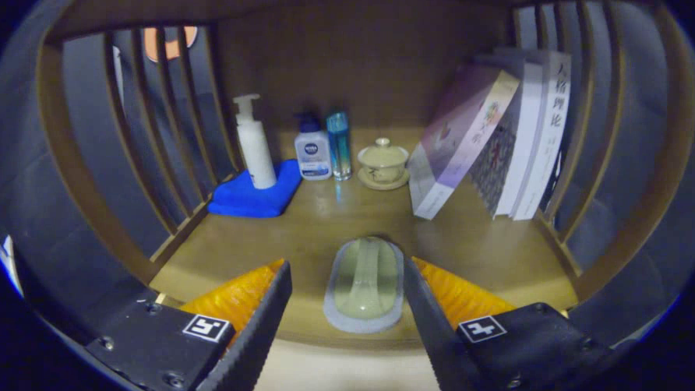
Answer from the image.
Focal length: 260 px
Operator: What's the distance to the slim teal bottle at column 338, row 143 from the camera position? Tell me briefly.
Robot: 423 millimetres or so.
Operator: Tell me the distance from the viewpoint to the white pump bottle at column 255, row 143. Tell me briefly.
Robot: Looks like 395 millimetres.
Operator: Point column 365, row 272: less than 100 millimetres from camera? Return a boolean.
Robot: false
Operator: distance the cream lidded cup at column 382, row 163 and point column 196, row 163
Tell me briefly.
Robot: approx 318 millimetres
Operator: For point column 196, row 163 and the wooden counter at column 506, row 255, whose distance to the camera is larger? Tell me briefly.
Robot: Looks like point column 196, row 163.
Operator: Say the depth of point column 257, row 40. Tell me briefly.
Robot: Close to 346 millimetres.
Operator: How far is the slim teal bottle at column 338, row 143 away from the wooden counter at column 506, row 255? Tell me briefly.
Robot: Just about 325 millimetres.
